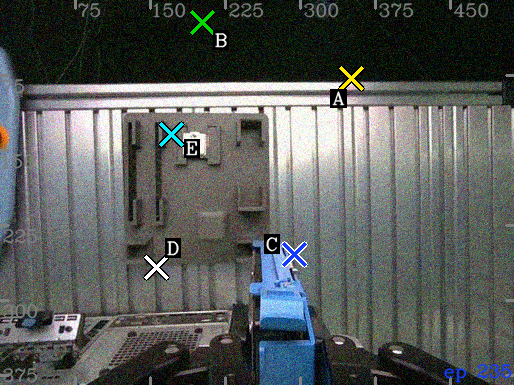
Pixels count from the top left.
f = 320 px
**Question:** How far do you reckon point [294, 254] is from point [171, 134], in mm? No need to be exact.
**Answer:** Around 253 millimeters, point to point.

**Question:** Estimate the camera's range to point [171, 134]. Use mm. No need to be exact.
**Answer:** 451 millimeters or so.

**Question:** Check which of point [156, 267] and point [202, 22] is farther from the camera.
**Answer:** Point [202, 22], it's more distant.

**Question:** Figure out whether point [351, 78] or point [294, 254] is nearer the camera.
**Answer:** point [294, 254]

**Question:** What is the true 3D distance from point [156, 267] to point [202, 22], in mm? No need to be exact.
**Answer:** 1150 millimeters

